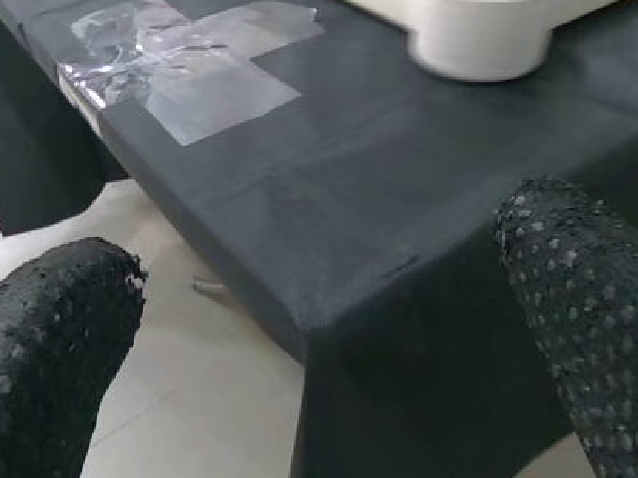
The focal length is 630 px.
true distance pixel [467, 39] to pixel [270, 233]:
108 millimetres
nearer item, pixel [31, 466] vs pixel [233, 19]:
Pixel [31, 466]
additional distance pixel [467, 39] beyond pixel [305, 326]:
66 millimetres
depth of pixel [631, 471]:
74 millimetres
distance camera to pixel [270, 233]:
186 millimetres
depth of pixel [171, 80]:
259 millimetres
range pixel [631, 471] to pixel [305, 326]:
96 millimetres
